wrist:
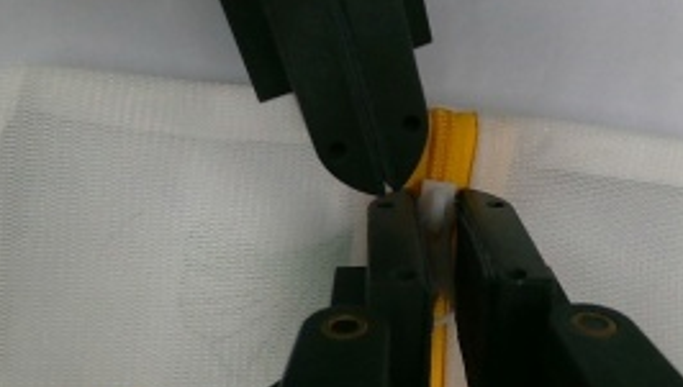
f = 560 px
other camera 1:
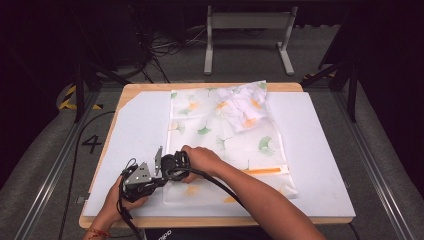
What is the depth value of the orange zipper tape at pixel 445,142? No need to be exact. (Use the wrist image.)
Around 0.11 meters.
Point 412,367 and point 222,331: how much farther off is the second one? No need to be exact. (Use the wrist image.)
I'd say 0.04 meters.
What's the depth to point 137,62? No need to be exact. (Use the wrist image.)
It's 0.11 meters away.
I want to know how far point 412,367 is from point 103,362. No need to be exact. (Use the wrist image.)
It's about 0.07 meters.
